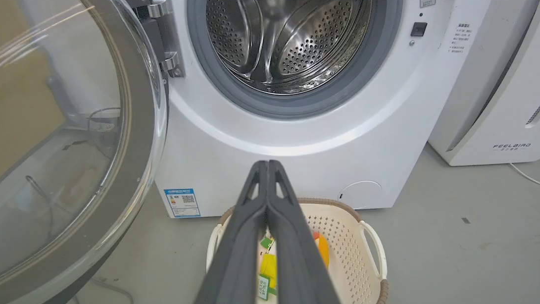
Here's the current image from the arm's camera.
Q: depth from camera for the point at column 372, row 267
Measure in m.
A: That's 0.420 metres.
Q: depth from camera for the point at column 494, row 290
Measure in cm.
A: About 50.8 centimetres.
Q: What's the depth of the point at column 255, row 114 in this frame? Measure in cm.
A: I'd say 47.6 centimetres.
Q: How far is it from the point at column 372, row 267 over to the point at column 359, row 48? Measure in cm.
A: About 39.6 centimetres apart.
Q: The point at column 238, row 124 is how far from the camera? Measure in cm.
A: About 48.3 centimetres.
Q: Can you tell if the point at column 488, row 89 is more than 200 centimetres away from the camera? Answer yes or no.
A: no
